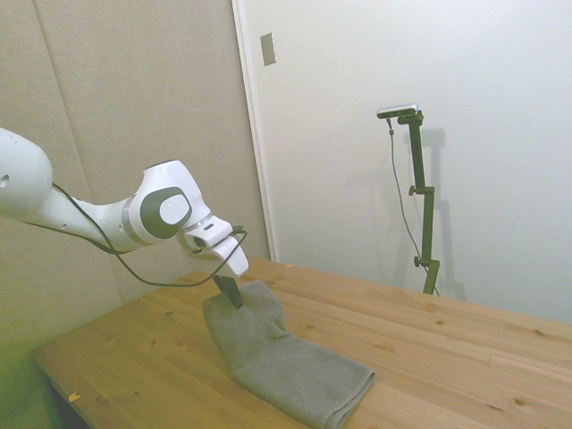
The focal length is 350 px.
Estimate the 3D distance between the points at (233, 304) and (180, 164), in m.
0.323
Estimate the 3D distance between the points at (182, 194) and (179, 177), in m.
0.042
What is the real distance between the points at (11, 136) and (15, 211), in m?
0.094
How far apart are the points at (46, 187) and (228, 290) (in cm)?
40.6
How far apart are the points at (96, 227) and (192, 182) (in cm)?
18.8
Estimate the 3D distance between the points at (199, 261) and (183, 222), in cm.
15.9
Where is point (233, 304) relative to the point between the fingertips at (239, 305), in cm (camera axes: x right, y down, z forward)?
-1.0, -0.5, -1.1
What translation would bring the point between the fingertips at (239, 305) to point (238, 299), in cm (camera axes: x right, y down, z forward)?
0.0, -1.5, -1.2
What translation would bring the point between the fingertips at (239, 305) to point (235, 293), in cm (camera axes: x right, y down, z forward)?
-0.5, -3.1, -2.0
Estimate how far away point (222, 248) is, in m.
0.667
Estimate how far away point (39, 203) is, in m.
0.467
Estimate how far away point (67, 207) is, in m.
0.581
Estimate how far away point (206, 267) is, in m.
0.758
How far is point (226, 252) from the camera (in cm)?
66.6
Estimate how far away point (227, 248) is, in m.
0.670
